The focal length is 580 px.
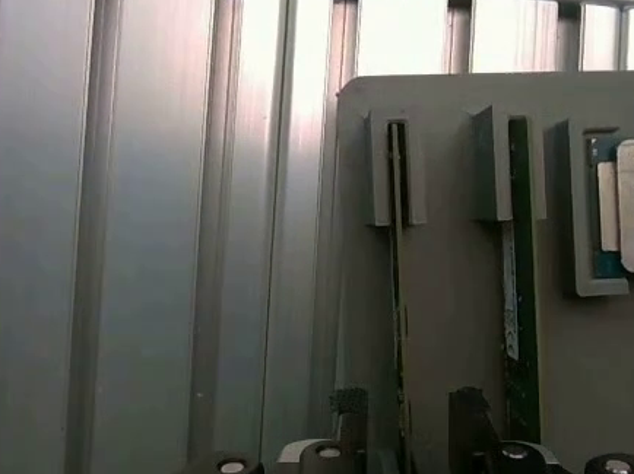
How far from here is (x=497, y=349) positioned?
0.19m

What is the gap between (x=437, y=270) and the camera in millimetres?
189

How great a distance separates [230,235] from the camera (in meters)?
0.20

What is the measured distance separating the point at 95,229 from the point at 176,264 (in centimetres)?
3.0

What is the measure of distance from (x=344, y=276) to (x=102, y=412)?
0.300 feet

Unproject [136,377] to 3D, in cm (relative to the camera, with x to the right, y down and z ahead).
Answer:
(-5.9, 4.6, 20.0)

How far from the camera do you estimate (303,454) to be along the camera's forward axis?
10.4 centimetres

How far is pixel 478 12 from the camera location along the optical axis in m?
0.19

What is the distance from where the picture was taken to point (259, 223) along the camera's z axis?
0.651 feet

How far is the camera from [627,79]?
0.612ft

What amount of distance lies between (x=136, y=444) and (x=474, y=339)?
11.7 centimetres

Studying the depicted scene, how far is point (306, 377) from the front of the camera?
0.20 meters

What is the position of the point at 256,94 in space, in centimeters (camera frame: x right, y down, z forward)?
(-2.0, -4.9, 19.7)

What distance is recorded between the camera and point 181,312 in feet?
0.65

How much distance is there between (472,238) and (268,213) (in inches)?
2.73

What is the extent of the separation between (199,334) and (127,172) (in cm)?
6.0

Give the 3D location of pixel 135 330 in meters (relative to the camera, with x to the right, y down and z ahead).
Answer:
(-0.060, 0.031, 0.200)

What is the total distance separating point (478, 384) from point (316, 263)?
0.221 feet
